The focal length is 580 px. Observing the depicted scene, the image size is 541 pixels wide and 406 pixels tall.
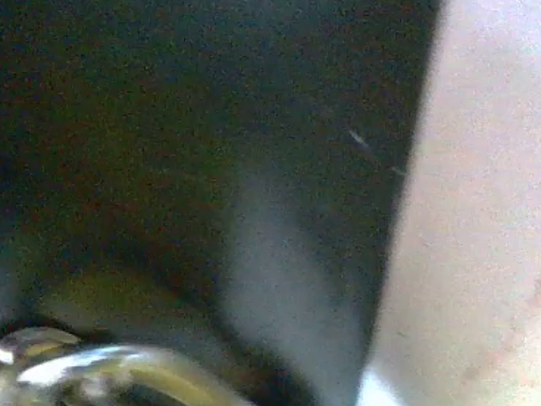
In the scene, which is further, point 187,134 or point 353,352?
point 353,352

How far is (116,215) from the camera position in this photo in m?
0.07

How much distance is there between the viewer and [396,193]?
0.08 m

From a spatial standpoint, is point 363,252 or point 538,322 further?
point 363,252

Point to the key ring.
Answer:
[93,389]

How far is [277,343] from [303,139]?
0.130ft

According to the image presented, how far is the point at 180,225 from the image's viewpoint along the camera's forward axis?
0.249ft

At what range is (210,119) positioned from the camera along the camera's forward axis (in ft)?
0.22

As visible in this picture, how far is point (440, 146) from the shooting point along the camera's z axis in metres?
0.07

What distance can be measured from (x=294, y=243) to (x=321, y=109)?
2.2 centimetres

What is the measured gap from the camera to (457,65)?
6.6 centimetres

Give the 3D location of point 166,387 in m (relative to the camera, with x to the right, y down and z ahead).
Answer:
(-0.016, 0.028, 0.085)

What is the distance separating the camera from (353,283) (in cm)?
9.5

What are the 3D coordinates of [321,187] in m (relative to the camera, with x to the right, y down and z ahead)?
(0.007, -0.002, 0.080)

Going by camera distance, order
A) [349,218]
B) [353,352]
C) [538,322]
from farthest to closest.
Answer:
[353,352]
[349,218]
[538,322]

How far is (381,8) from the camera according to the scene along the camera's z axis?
0.214 ft

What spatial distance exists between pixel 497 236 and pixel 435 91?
0.062 ft

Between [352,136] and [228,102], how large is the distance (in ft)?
0.06
